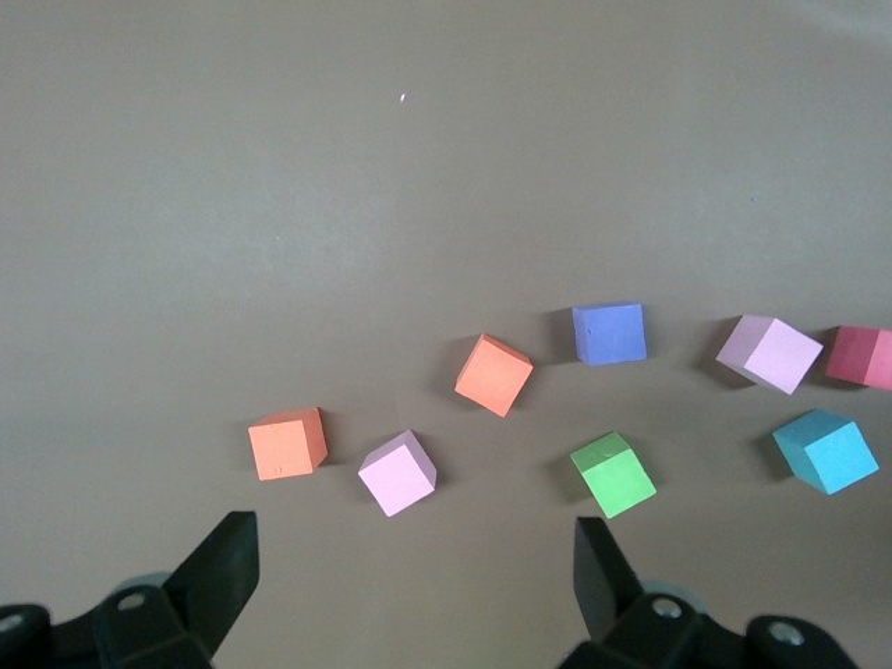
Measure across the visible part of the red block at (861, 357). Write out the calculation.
Physical size ≈ 6.1 cm
Edges: (857, 383), (867, 327)
Size in the image = √((867 − 857)² + (383 − 327)²) = 57 px
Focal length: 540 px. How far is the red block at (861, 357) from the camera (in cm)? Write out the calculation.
Depth = focal length × physical size / size in the image = 540 × 6.1 / 57 = 57.8 cm
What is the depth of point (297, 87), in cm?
59.0
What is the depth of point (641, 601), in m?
0.108
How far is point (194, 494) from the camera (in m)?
0.648
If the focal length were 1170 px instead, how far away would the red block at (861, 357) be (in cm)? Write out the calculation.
Depth = focal length × physical size / size in the image = 1170 × 6.1 / 57 = 125.2 cm
